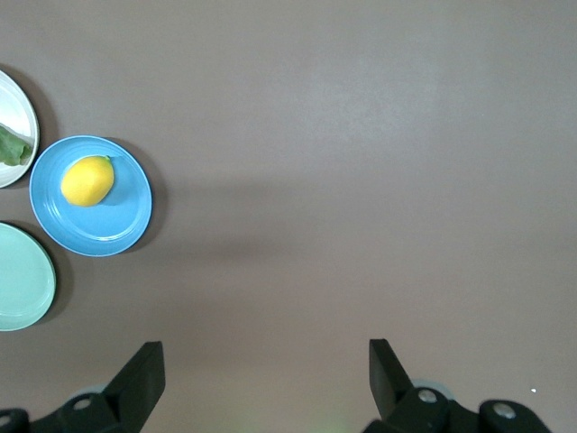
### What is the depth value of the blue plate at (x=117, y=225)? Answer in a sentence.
The blue plate at (x=117, y=225) lies at roughly 58.6 centimeters from the camera.

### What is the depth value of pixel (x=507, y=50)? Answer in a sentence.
Pixel (x=507, y=50) lies at roughly 53.2 centimeters from the camera.

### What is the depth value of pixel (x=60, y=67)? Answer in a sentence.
Pixel (x=60, y=67) lies at roughly 54.9 centimeters from the camera.

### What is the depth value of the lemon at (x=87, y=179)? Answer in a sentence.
The lemon at (x=87, y=179) lies at roughly 50.6 centimeters from the camera.

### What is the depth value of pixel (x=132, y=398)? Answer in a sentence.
Pixel (x=132, y=398) lies at roughly 11.8 centimeters from the camera.

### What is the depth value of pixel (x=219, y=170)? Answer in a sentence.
Pixel (x=219, y=170) lies at roughly 57.7 centimeters from the camera.

